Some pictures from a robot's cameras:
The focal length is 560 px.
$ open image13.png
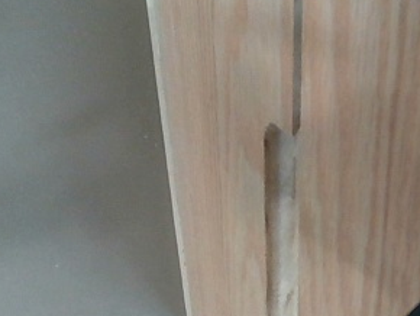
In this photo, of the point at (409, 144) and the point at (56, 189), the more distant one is the point at (56, 189).
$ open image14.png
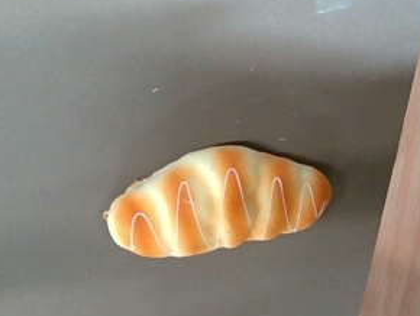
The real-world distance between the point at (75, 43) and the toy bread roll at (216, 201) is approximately 114 millimeters.
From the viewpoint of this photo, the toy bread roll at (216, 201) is 320 millimeters away.
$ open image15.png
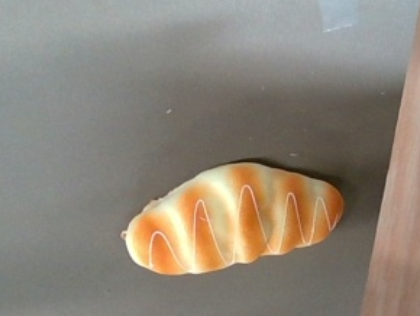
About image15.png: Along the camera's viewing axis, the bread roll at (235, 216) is 324 millimeters out.
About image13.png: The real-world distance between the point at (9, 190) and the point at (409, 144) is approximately 258 millimeters.
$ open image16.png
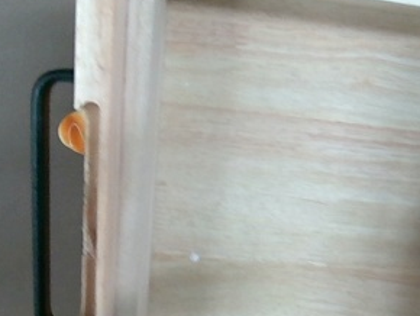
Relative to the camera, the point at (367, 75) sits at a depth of 376 millimeters.
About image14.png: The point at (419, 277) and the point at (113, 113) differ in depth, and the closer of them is the point at (419, 277).
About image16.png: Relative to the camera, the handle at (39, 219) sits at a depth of 353 millimeters.
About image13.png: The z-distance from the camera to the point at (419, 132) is 127 millimeters.
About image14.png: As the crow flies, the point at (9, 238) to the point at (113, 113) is 98 millimeters.
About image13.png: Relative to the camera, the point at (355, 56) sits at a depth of 146 millimeters.
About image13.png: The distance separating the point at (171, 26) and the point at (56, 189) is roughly 120 millimeters.
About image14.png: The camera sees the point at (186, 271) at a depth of 370 millimeters.
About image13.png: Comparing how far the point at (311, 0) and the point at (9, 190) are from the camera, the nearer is the point at (311, 0).
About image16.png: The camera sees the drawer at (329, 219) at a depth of 396 millimeters.
